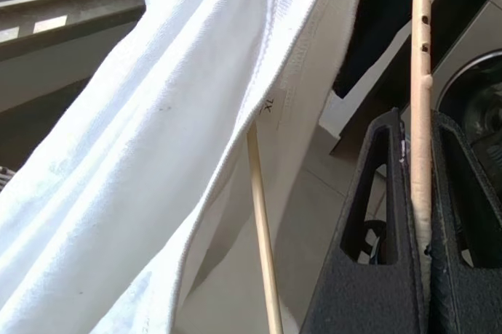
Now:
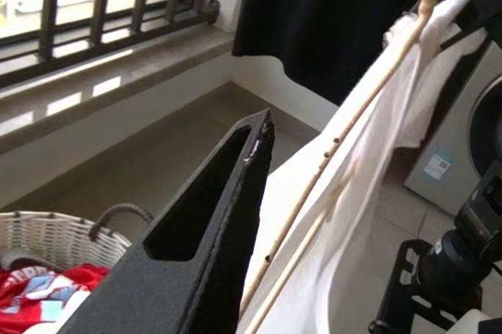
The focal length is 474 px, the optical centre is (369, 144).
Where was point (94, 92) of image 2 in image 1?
[35, 29]
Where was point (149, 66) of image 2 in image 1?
[100, 8]
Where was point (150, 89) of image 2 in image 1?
[99, 34]
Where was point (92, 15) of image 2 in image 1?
out of view
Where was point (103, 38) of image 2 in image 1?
out of view
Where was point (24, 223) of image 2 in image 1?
out of view
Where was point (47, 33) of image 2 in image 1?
out of view
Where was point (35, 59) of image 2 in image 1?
out of view
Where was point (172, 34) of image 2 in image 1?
out of view
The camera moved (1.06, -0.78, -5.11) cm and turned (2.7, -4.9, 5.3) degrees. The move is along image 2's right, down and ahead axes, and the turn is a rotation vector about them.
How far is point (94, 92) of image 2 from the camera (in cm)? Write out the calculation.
Same point in image 1: (35, 29)
Lens distortion: small
Corrected for the turn = (35, 29) rotated by (-2.7, 4.9, -5.3) degrees = (87, 85)
Shift in x = 87 − 94 = -7 px, too small to triangulate
Depth ≈ 105.0 cm
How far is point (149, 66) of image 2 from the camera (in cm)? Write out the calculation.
Same point in image 1: (100, 8)
Lens distortion: small
Corrected for the turn = (100, 8) rotated by (-2.7, 4.9, -5.3) degrees = (144, 59)
Shift in y = 59 − 66 = -7 px, too small to triangulate
Depth ≈ 120.9 cm
